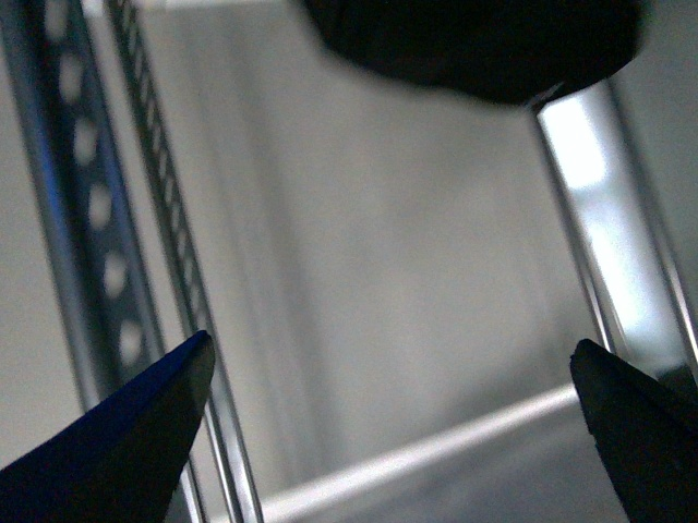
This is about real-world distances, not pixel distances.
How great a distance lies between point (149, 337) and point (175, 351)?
9.37 inches

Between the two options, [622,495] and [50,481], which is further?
[622,495]

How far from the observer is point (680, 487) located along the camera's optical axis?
7.0cm

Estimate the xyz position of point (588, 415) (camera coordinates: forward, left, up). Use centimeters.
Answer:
(9.2, -5.1, -3.2)

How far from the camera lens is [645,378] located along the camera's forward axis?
8.2 cm

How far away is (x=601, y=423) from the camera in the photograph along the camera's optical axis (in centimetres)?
8.8

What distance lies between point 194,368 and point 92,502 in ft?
0.10

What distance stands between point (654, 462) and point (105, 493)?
0.294ft

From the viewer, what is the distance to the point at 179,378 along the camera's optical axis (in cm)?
8.1

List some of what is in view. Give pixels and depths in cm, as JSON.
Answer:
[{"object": "rail", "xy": [86, 218], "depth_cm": 30.0}]

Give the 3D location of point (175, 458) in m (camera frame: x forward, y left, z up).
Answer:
(0.083, 0.033, -0.036)

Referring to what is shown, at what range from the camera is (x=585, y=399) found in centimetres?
9.4

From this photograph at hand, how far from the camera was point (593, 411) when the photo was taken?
9.0 centimetres

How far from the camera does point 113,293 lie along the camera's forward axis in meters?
0.30

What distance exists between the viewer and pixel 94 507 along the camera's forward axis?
0.06m

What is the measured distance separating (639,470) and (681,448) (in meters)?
0.01

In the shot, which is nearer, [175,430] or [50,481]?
[50,481]
